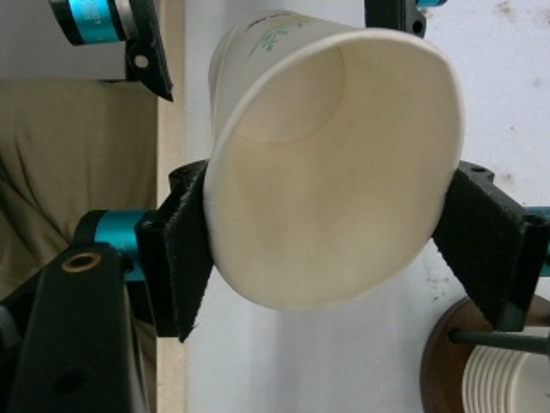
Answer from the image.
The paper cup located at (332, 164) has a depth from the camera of 0.13 metres.
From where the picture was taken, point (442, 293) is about 0.22 metres away.
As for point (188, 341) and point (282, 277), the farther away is point (188, 341).
